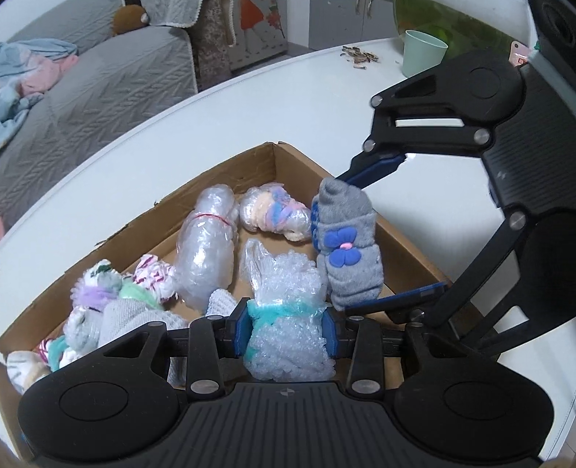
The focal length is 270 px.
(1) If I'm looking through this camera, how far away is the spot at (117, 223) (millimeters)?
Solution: Approximately 221 mm.
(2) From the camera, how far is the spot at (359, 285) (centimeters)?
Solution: The spot at (359, 285) sits about 12.9 cm away.
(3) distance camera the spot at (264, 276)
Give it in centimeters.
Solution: Estimated at 13.9 cm.
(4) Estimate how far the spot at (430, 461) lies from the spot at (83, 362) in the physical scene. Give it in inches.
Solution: Around 3.7 in.
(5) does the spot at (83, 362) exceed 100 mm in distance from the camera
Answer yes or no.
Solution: No
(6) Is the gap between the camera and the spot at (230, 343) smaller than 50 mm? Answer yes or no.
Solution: No
